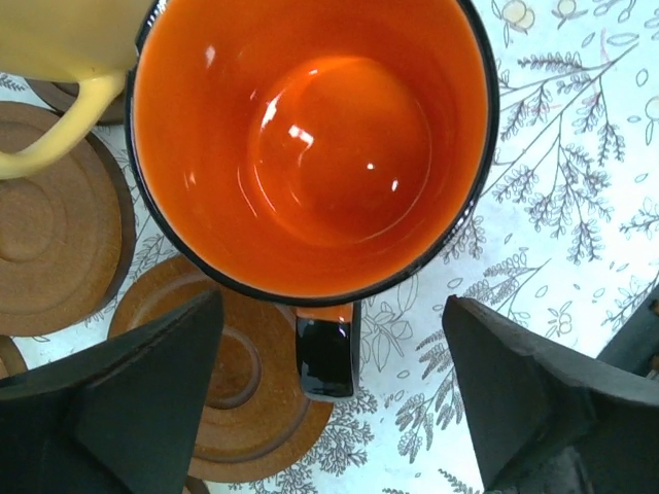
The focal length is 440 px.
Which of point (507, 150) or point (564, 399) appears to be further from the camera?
point (507, 150)

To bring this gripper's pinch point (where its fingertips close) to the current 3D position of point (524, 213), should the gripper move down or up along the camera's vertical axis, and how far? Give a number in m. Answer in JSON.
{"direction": "up", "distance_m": 0.034}

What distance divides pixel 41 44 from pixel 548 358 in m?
0.161

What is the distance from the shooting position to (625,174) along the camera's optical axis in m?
0.177

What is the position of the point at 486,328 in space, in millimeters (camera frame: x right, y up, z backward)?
(40, -21, -111)

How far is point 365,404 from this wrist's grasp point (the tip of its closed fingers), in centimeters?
7.6

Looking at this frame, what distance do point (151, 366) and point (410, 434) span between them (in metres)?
0.142

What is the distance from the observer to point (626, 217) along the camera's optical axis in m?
0.179

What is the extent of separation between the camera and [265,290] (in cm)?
10.7

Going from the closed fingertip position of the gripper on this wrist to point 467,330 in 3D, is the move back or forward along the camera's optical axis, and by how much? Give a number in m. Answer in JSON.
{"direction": "back", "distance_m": 0.021}

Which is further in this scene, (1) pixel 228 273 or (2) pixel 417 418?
(2) pixel 417 418

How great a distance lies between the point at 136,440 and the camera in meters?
0.089

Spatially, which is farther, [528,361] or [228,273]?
[228,273]

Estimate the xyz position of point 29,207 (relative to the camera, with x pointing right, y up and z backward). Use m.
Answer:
(-0.141, 0.019, -0.210)

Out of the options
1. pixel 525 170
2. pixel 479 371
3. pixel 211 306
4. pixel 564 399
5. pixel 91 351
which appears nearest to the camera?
pixel 564 399

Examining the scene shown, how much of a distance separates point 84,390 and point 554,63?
19.5cm

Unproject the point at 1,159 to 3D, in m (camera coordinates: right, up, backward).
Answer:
(-0.087, 0.023, -0.119)

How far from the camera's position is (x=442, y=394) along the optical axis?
0.197 m

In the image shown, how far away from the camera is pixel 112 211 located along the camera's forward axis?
20.2 centimetres

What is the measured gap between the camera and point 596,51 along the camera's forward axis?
17.5 centimetres

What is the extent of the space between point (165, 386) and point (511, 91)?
168 mm

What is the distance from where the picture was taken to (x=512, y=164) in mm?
183

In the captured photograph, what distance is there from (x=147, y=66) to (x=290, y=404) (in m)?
0.149

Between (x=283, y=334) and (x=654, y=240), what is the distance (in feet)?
0.530

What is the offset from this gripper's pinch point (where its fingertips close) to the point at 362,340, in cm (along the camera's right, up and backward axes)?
(1.3, -2.2, -5.0)

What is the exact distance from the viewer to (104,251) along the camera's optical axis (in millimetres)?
205

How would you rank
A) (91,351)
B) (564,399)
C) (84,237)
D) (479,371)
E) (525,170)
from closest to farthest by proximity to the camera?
(564,399), (91,351), (479,371), (525,170), (84,237)
